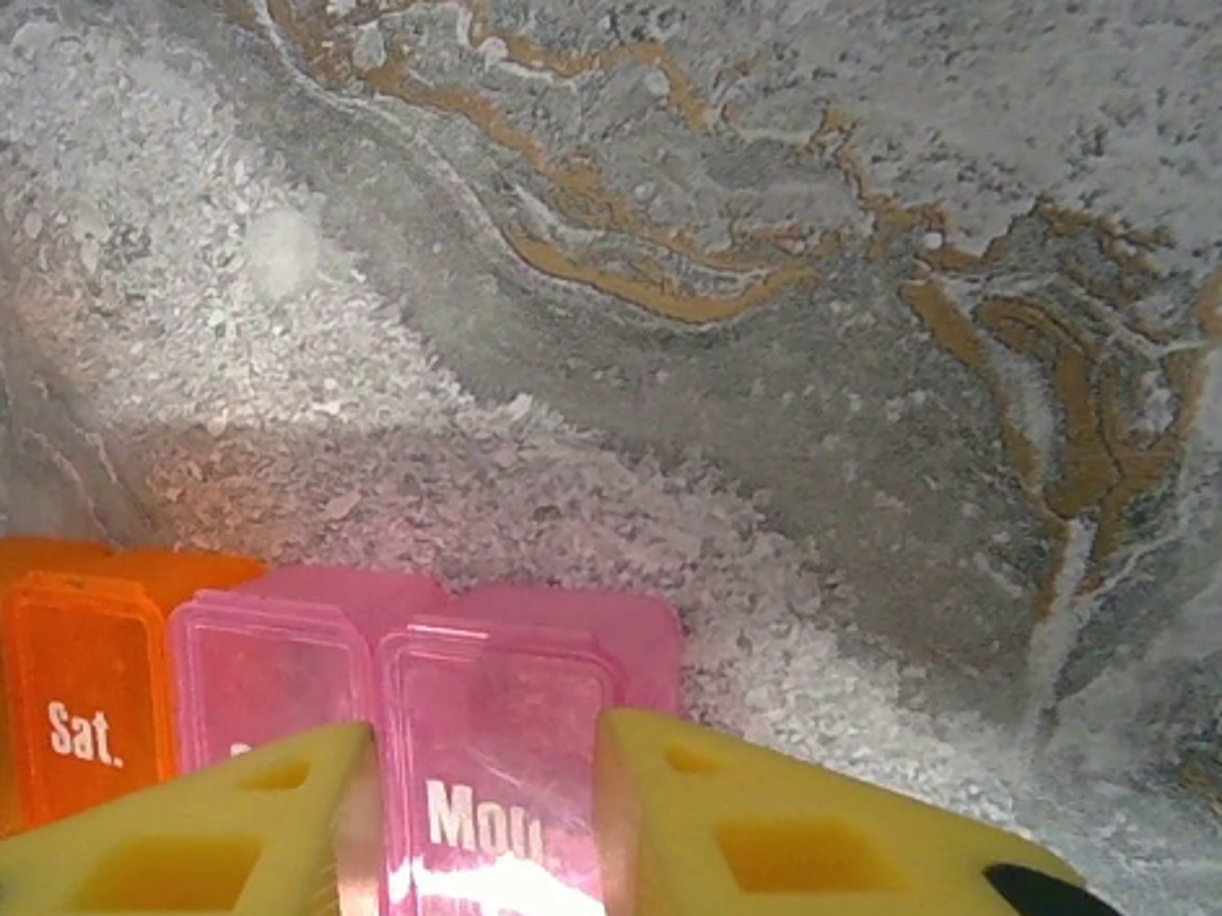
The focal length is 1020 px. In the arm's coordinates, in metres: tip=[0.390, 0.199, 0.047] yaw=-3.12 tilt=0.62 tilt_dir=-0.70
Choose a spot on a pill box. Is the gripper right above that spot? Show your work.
Pill box: at (499, 753)
Spot straight below the gripper: (516, 739)
Error right in the image: about -0.002 m
Error up in the image: about -0.002 m
Image right, in the arm's axes = (cos(yaw), sin(yaw)) = (cos(-3.12), sin(-3.12)) = (-1.000, -0.022)
Image up, in the arm's axes = (-sin(yaw), cos(yaw)) = (0.022, -1.000)
Move = error right * image right + error up * image up = -0.002 * (-1.000, -0.022) + (-0.002) * (0.022, -1.000) = (0.002, 0.002) m
Target = tip + move = (0.390, 0.199) + (0.002, 0.002) = (0.392, 0.201) m
Length of the move = sqrt(0.002^2 + 0.002^2) = 0.003 m
Lined up (within 0.02 m)? 0.003 < 0.02, so yes
